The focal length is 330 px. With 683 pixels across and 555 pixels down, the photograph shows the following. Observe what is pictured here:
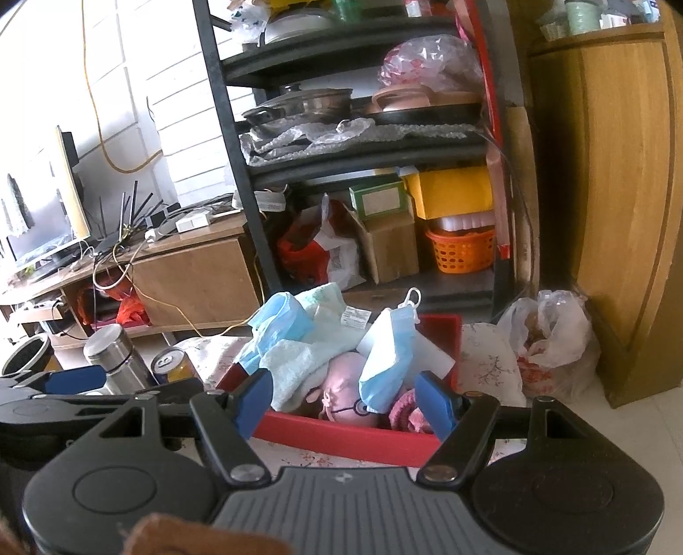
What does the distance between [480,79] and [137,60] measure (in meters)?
1.145

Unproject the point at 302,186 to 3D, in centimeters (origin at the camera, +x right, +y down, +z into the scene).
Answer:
(-13.0, -30.4, 106.0)

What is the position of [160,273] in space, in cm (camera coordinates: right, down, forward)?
(-50.9, -2.0, 82.7)

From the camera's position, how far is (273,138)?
2.111ft

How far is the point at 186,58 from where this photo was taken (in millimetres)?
806

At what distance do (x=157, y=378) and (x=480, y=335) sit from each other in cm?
45.6

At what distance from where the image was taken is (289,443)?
352 mm

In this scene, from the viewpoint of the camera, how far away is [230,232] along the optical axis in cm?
76.5

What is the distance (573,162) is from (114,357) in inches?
38.65

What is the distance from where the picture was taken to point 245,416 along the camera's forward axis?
0.098m

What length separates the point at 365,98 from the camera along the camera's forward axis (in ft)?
2.361

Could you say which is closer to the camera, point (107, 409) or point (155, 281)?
point (107, 409)

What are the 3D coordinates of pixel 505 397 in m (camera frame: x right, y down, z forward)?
(0.202, 0.144, 0.347)

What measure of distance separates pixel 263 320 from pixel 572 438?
346 mm

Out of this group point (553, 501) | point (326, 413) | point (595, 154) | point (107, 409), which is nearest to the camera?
point (553, 501)

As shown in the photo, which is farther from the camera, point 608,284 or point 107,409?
point 608,284

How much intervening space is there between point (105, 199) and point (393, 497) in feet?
4.739

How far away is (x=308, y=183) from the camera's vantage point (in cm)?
105.8

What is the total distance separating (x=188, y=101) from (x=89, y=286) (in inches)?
28.51

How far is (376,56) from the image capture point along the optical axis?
676 millimetres

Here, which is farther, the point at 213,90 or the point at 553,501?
the point at 213,90

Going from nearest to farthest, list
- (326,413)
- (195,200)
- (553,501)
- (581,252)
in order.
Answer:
(553,501) → (326,413) → (581,252) → (195,200)

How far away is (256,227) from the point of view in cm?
73.0
